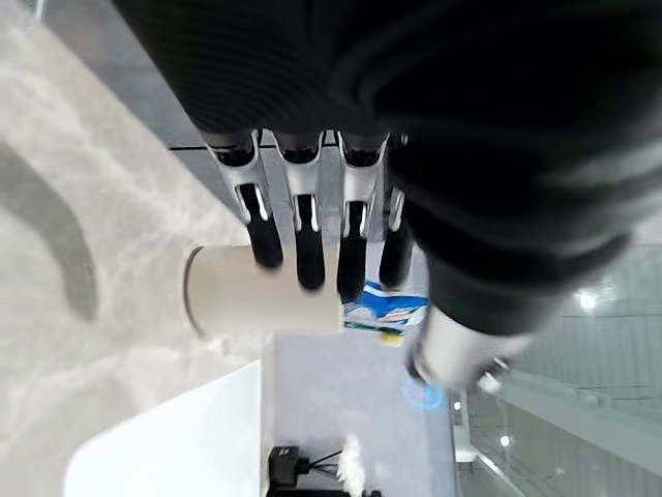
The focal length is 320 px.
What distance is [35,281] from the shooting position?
0.14m

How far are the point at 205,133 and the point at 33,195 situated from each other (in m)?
0.11

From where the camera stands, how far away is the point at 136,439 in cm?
20.4

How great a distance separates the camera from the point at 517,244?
2.99 inches

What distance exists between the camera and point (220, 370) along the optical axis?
1.141 feet

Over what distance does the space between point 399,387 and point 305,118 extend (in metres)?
0.59

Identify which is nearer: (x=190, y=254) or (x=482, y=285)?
(x=482, y=285)

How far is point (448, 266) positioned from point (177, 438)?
0.26m

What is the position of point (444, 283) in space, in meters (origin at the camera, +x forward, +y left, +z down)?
(0.111, -0.037, 0.005)

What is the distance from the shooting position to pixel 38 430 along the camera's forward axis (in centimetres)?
13.6

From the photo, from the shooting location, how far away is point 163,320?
23.5 centimetres

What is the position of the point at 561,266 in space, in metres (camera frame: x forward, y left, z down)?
(0.082, -0.056, 0.000)

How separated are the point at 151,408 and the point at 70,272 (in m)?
0.11

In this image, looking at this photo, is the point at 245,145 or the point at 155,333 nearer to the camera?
the point at 245,145

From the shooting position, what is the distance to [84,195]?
16.4cm

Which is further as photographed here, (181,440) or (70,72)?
(181,440)

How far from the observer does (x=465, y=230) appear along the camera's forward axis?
7.1 cm

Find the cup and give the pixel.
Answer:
(258, 304)
